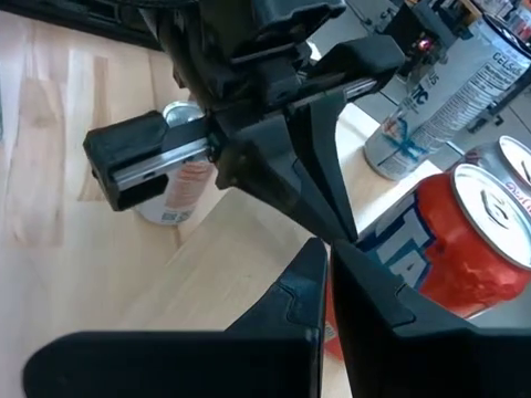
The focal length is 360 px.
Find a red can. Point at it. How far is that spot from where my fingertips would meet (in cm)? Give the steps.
Where the fingertips would meet: pixel (336, 256), depth ≈ 10.9 cm
Red can: pixel (456, 238), depth ≈ 14.6 cm
Ahead = object depth − fingertip depth = 14.6 − 10.9 = 3.7 cm
Right of the fingertips ≈ 5.3 cm
Down from the fingertips ≈ -0.1 cm
Total distance = √(ahead² + right² + down²) = √(3.7² + 5.3² + (-0.1)²) = 6.5 cm
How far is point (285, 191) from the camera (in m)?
0.184
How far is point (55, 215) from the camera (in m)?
0.325
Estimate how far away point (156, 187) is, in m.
0.193
